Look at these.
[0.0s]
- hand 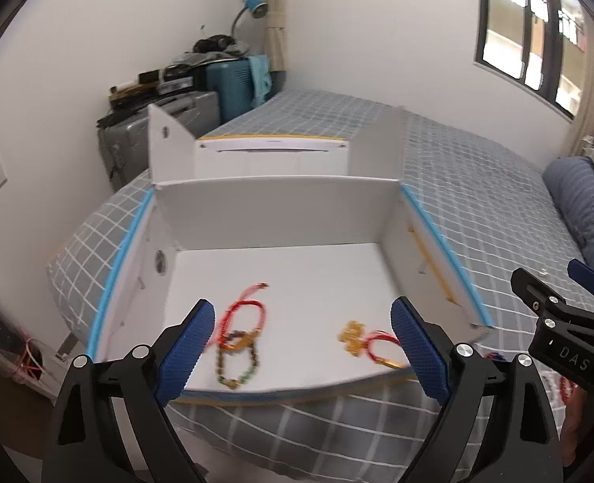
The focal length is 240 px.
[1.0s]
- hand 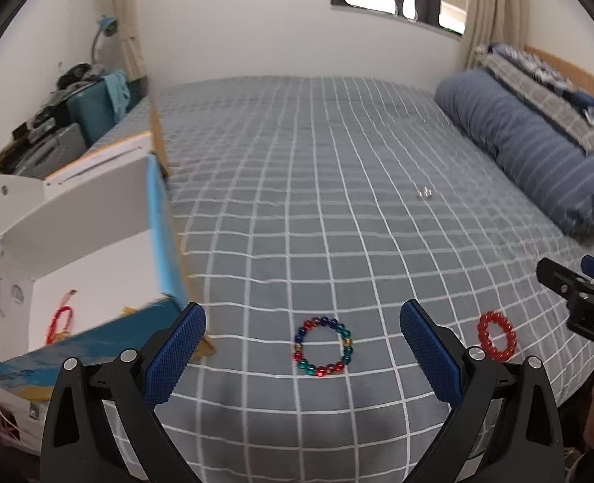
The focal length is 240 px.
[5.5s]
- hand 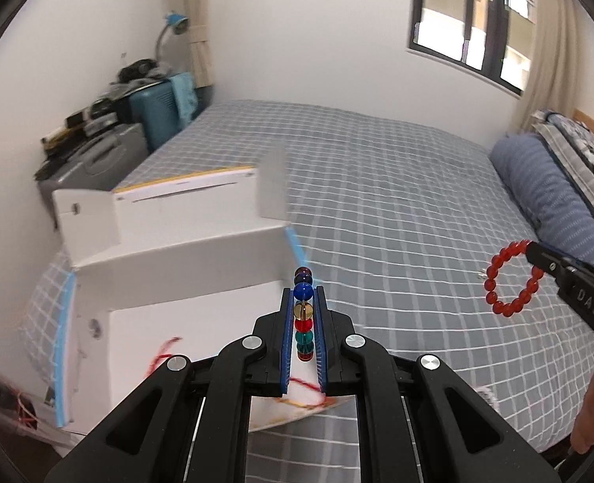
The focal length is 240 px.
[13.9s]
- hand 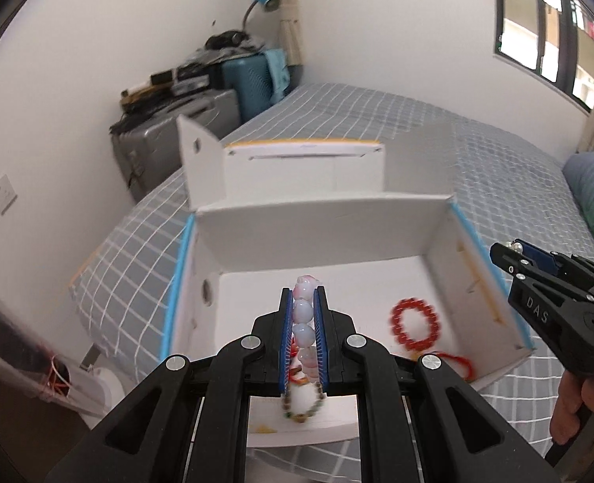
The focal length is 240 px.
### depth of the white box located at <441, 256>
about 31.4 centimeters

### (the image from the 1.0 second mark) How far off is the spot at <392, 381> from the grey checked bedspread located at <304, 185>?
about 33.7 centimeters

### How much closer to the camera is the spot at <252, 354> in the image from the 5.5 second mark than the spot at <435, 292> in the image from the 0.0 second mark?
17.5 centimeters

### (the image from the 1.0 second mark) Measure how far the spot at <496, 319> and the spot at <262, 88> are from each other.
about 108.2 centimeters

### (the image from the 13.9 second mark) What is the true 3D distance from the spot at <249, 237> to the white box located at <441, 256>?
about 27.7 centimeters

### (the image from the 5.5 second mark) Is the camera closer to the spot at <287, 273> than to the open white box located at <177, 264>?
no

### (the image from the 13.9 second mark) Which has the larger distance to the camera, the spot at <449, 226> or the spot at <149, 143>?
the spot at <149, 143>

